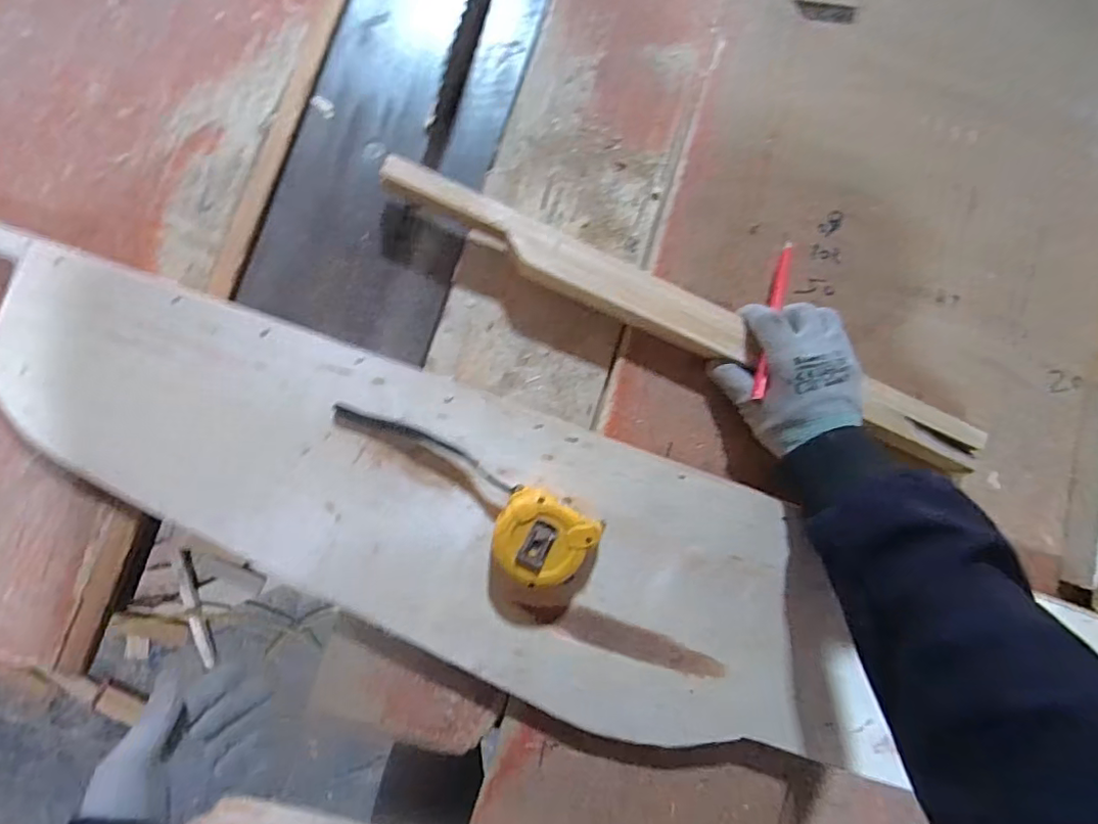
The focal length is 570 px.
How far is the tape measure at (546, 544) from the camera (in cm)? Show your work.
Edges: (496, 517), (582, 566)
True size ≈ 7.1 cm
Size in pixels = √((582 - 496)² + (566 - 517)²) = 99 px
Depth = focal length · true size / size in pixels = 570 · 7.1 / 99 = 40.9 cm
